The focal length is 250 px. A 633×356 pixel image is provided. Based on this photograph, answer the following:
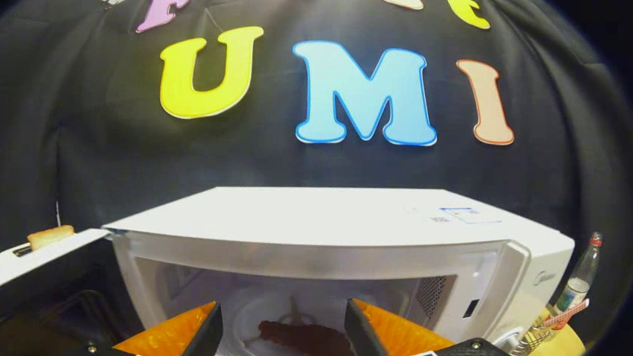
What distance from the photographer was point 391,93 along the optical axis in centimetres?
54.8

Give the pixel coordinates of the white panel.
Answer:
[516,290]

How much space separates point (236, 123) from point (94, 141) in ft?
1.545

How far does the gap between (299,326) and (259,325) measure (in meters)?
0.050

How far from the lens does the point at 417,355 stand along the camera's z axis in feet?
0.218

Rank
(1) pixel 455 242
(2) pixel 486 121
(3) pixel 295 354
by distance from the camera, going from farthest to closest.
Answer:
1. (2) pixel 486 121
2. (3) pixel 295 354
3. (1) pixel 455 242

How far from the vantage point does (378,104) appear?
549 millimetres

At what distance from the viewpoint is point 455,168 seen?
54.6 cm

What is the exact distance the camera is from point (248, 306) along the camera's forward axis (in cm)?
28.6

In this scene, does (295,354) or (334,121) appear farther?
(334,121)

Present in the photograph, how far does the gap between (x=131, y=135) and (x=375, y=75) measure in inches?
25.91

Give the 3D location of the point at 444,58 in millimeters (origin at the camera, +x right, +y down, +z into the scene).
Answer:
(358, -383, 541)

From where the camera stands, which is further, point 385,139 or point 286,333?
point 385,139

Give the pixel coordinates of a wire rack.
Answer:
(538, 335)

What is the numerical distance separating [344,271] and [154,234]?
0.113 metres

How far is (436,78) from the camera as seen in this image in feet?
1.781

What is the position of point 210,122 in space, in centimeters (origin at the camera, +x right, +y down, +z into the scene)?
(-25.0, -16.2, 55.5)

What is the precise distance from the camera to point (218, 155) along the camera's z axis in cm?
55.6

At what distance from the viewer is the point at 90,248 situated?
0.359 ft
